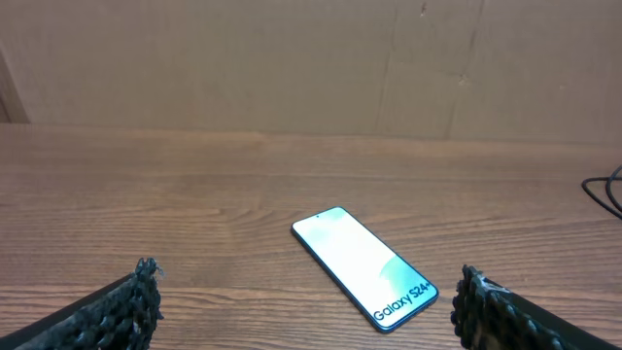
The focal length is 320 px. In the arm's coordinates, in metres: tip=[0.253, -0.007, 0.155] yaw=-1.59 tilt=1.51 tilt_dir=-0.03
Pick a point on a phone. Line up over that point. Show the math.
Phone: at (364, 267)
Spot straight below the gripper: below the image
Offset right in the image ≈ 0.064 m
Offset up in the image ≈ 0.161 m
Image right, in the arm's axes = (cos(yaw), sin(yaw)) = (cos(-1.59), sin(-1.59)) = (-0.019, -1.000)
Image up, in the arm's axes = (-sin(yaw), cos(yaw)) = (1.000, -0.019)
Move = offset right × image right + offset up × image up = 0.064 × (-0.019, -1.000) + 0.161 × (1.000, -0.019) = (0.160, -0.067) m
New position = tip + move = (0.253, -0.007) + (0.160, -0.067) = (0.413, -0.074) m
Length of the move = √(0.160² + (-0.067)²) = 0.173 m
Lined up already (within 0.02 m)? 0.173 ≥ 0.02, so no
